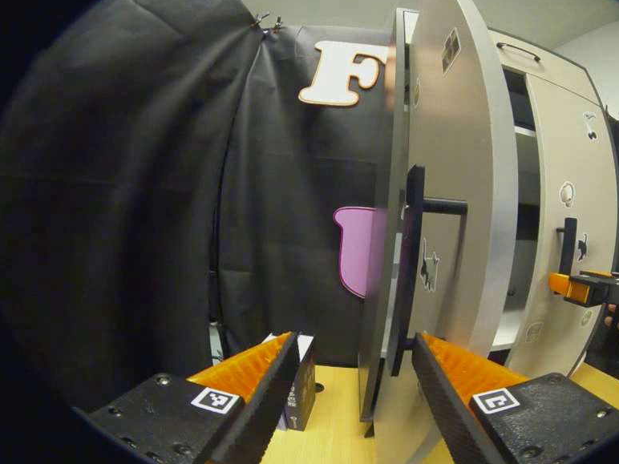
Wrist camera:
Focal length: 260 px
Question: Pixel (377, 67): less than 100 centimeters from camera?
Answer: yep

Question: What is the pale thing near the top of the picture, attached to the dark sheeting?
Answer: A letter F

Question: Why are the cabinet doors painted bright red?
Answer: The cabinet doors aren't red; they are a pale greyish-beige colour.

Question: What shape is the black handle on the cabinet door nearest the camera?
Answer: It is a long, straight upright bar.

